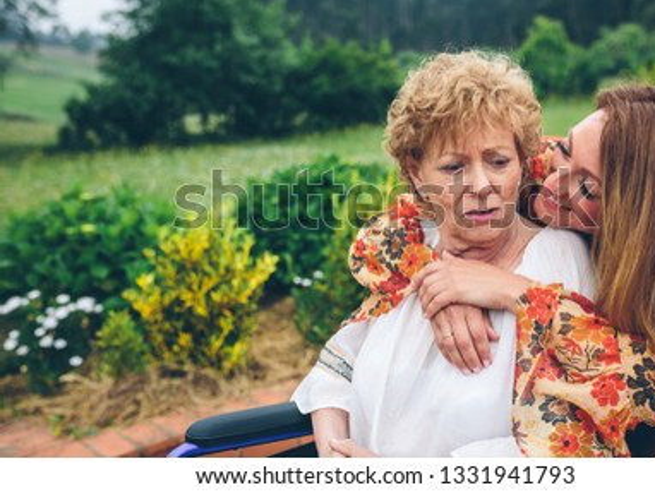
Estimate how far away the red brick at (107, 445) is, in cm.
294.4
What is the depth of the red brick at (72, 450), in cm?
295.7
